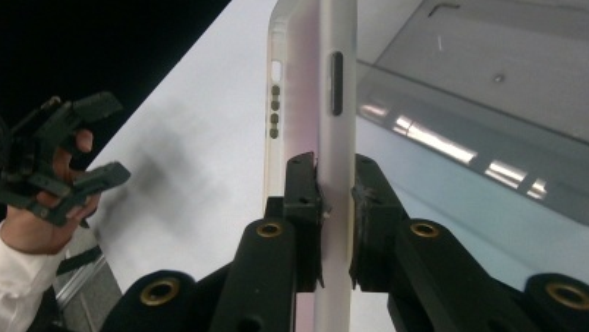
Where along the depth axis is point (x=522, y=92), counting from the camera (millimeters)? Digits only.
249
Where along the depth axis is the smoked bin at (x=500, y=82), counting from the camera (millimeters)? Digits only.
261
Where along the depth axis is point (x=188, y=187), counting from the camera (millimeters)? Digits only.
371
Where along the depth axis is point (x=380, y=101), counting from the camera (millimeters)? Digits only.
304
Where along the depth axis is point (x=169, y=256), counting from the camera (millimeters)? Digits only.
342
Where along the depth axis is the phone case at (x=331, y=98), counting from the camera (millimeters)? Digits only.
80
